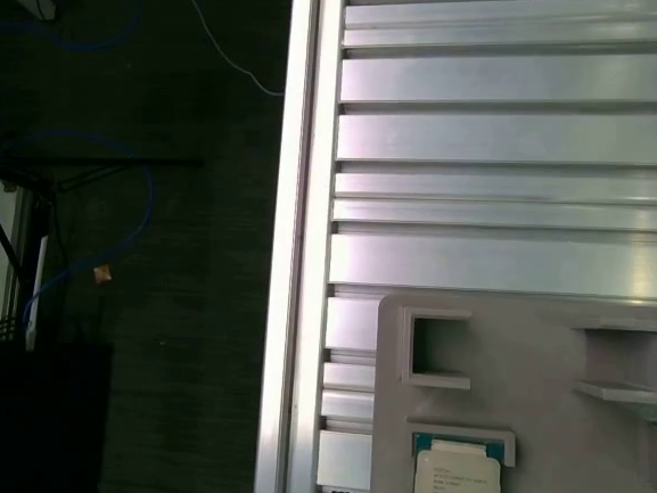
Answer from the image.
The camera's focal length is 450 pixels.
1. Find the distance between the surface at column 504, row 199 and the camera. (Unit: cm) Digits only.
27.4
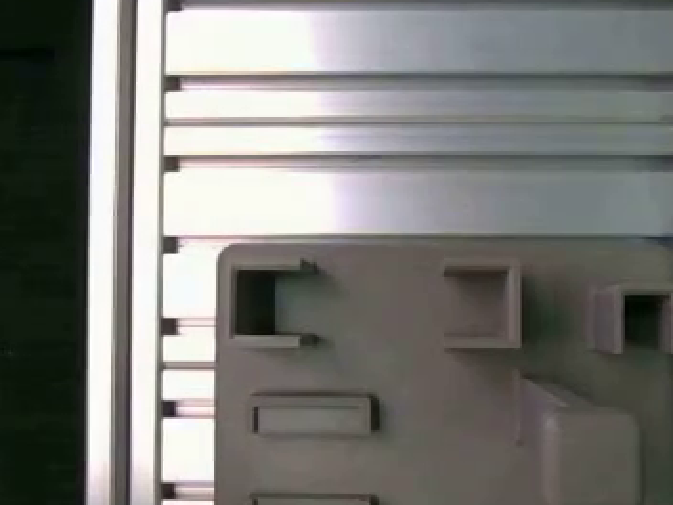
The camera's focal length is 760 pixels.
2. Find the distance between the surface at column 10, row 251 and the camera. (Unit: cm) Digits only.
127.3
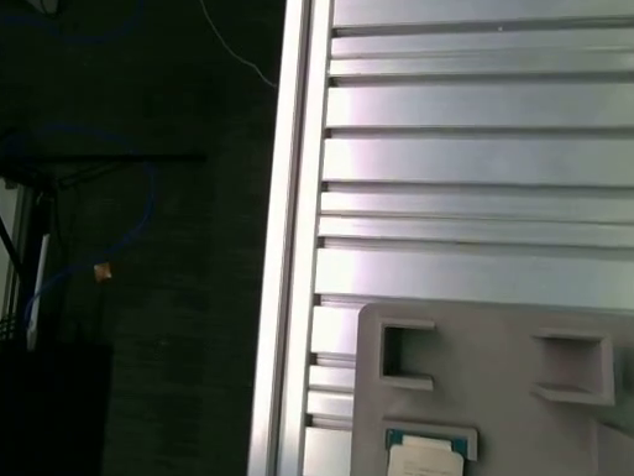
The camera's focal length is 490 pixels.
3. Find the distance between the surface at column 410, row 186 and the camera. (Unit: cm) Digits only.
32.8
